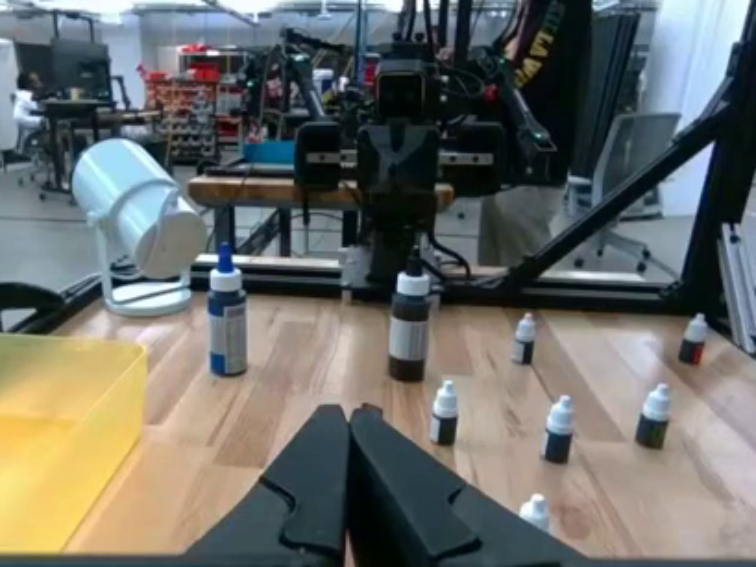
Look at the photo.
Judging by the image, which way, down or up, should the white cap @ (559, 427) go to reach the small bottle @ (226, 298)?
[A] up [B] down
A
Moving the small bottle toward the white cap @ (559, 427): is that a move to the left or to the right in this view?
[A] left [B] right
B
